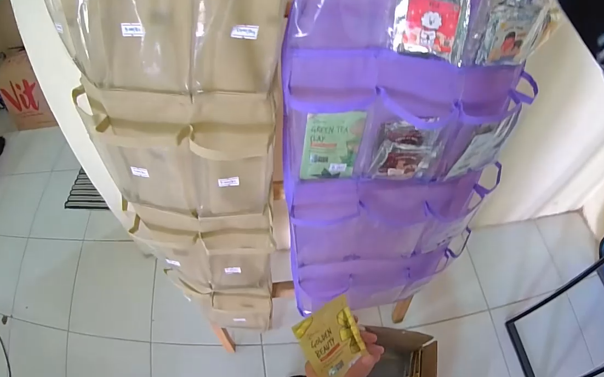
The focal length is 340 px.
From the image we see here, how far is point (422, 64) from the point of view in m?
0.32

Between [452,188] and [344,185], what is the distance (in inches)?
6.45

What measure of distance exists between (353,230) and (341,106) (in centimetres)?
21.1

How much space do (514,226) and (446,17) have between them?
939 mm

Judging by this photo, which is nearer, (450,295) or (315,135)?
(315,135)

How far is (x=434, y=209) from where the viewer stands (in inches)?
18.56

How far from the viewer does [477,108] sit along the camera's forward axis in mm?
352

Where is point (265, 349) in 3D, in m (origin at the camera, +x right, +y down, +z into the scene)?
(-0.105, 0.385, 0.749)

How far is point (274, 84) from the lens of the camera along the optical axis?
1.075ft

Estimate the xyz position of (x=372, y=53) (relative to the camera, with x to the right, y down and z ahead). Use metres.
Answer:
(0.068, -0.139, 0.321)

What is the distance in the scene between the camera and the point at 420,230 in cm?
48.5

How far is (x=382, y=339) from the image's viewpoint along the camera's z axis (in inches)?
21.93

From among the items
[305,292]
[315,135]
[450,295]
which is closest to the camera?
[315,135]

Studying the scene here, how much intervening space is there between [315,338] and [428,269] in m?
0.37

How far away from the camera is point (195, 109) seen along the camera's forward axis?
312 millimetres

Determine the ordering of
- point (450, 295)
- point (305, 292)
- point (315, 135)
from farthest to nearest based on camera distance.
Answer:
1. point (450, 295)
2. point (305, 292)
3. point (315, 135)

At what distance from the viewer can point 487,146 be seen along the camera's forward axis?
391mm

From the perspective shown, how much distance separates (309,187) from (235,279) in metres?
0.19

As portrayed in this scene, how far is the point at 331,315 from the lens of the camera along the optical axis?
317 millimetres

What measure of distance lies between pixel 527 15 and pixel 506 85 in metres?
0.11

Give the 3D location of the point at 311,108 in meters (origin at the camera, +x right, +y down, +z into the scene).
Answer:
(0.008, -0.080, 0.332)
